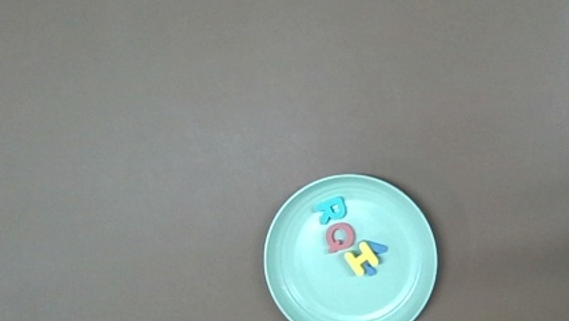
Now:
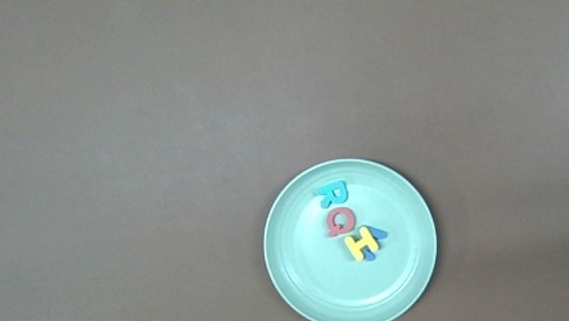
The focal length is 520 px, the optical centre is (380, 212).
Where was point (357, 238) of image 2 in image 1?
[357, 254]
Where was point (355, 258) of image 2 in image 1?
[356, 274]
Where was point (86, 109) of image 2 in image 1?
[85, 134]
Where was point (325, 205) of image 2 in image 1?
[324, 221]
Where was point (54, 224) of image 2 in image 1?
[57, 249]
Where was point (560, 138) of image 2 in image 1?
[558, 145]
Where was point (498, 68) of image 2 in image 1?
[493, 77]
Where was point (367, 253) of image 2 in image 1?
[368, 268]
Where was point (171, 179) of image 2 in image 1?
[171, 201]
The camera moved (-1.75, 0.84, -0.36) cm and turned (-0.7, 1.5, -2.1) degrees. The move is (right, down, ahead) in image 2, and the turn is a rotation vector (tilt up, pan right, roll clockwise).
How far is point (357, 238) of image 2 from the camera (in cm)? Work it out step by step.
In image 1: (357, 254)
Lens distortion: small
With the camera's turn undone = (357, 254) rotated by (0.7, -1.5, 2.1) degrees = (342, 247)
Parallax in x = 342 - 357 = -15 px
Pixels from centre = 342 - 380 = -38 px
Depth = (focal length * move right - pixels from centre * move ahead) / parallax = (520 * (-1.75) - (-38) * (-0.36)) / (-15) = (-910 - 13.68) / (-15) = -923.68 / (-15) = 61.6 cm
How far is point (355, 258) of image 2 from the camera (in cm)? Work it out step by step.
In image 1: (356, 274)
Lens distortion: small
With the camera's turn undone = (356, 274) rotated by (0.7, -1.5, 2.1) degrees = (340, 266)
Parallax in x = 340 - 355 = -15 px
Pixels from centre = 340 - 380 = -40 px
Depth = (focal length * move right - pixels from centre * move ahead) / parallax = (520 * (-1.75) - (-40) * (-0.36)) / (-15) = (-910 - 14.4) / (-15) = -924.4 / (-15) = 61.6 cm
